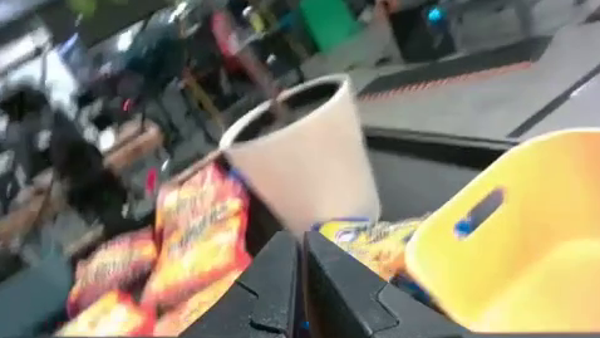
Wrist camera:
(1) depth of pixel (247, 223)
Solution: approximately 52.9 cm
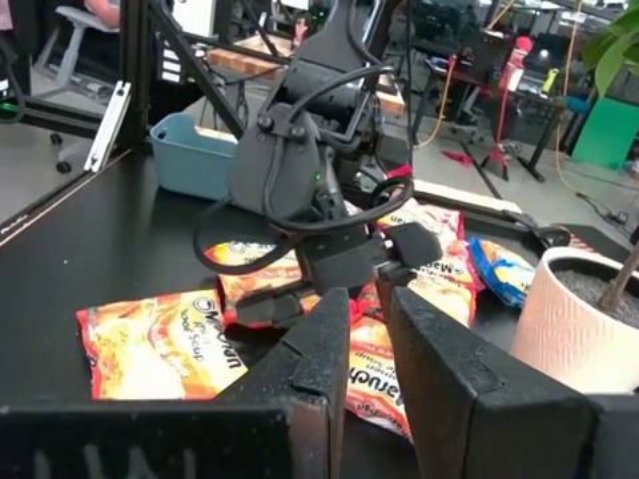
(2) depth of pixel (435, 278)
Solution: approximately 51.0 cm
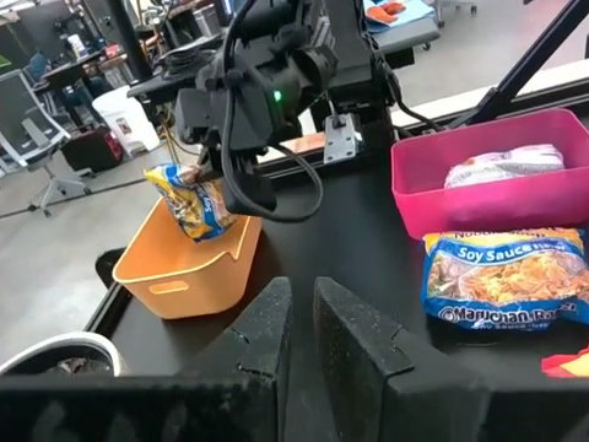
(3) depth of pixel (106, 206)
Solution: approximately 315.1 cm
